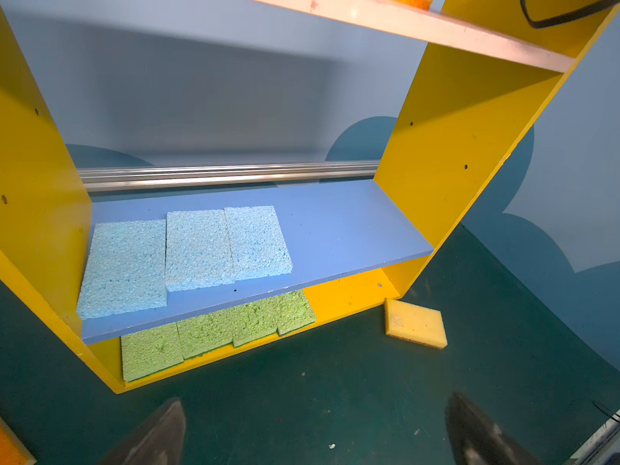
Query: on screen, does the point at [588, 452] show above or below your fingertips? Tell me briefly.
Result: The point at [588, 452] appears below the fingertips in the picture.
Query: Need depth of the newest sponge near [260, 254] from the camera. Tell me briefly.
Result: About 0.34 m from the camera.
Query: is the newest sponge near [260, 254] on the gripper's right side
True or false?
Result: False
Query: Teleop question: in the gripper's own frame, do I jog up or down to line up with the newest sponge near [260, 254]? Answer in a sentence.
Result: Move the gripper down.
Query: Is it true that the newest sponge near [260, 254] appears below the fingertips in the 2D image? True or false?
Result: False.
